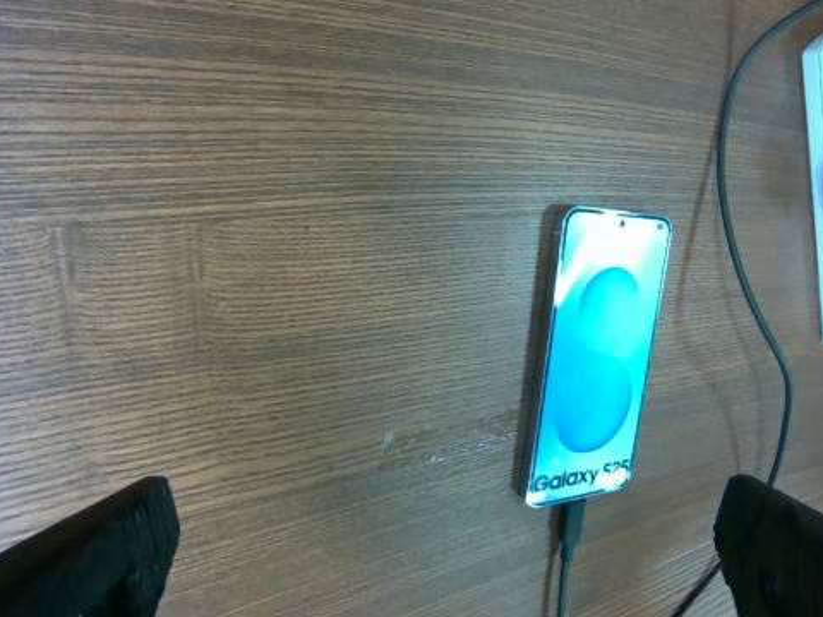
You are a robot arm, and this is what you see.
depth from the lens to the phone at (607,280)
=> 0.264 m.
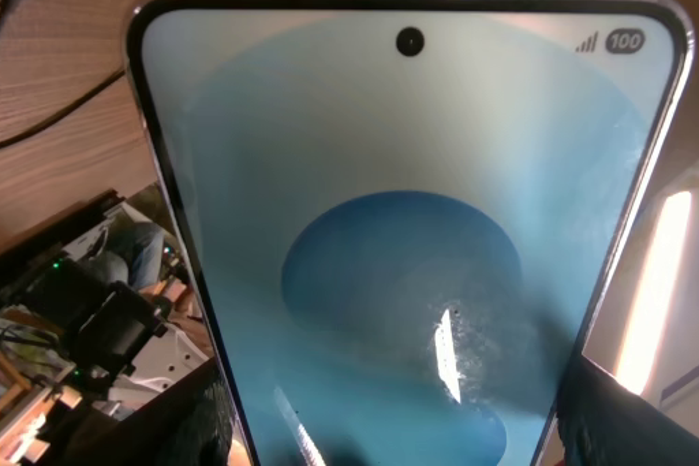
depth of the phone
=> 0.060 m.
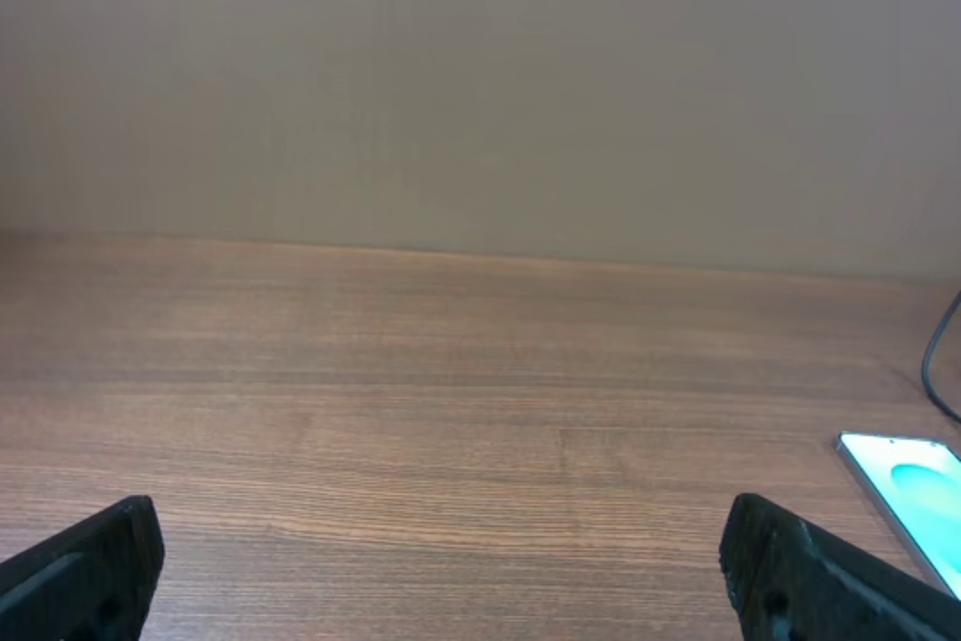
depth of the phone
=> 0.326 m.
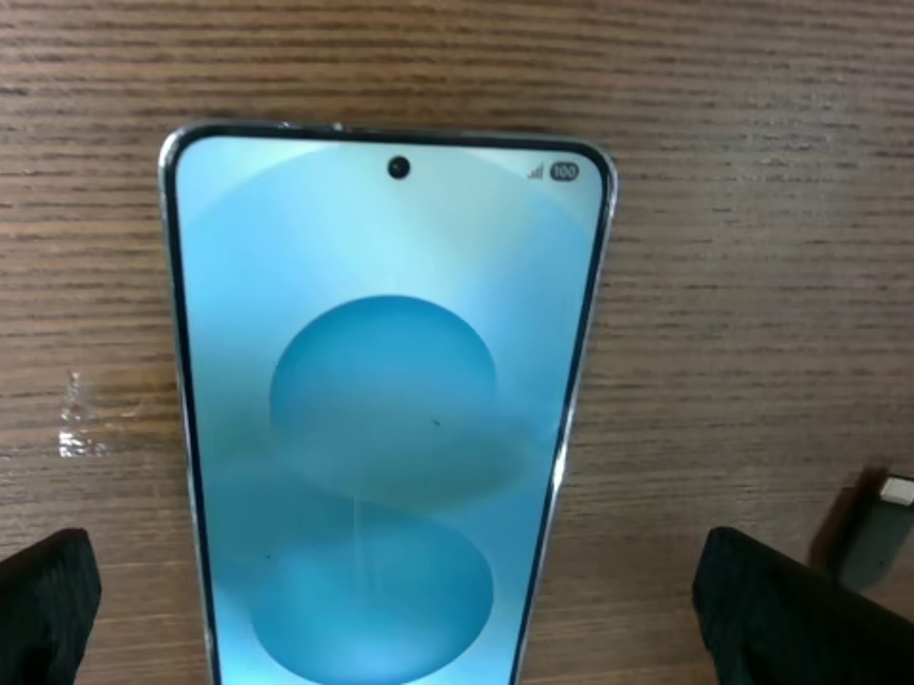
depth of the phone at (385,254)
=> 0.098 m.
